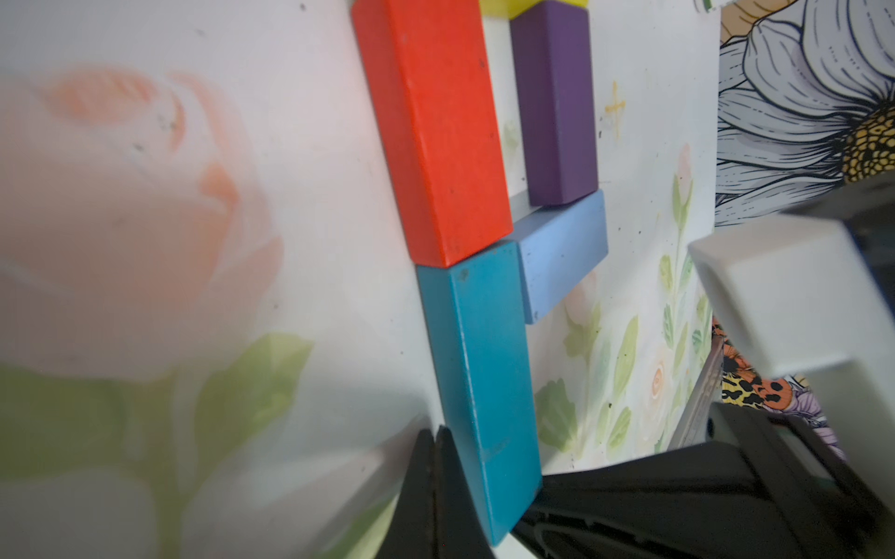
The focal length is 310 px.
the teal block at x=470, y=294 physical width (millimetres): 30
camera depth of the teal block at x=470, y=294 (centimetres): 8
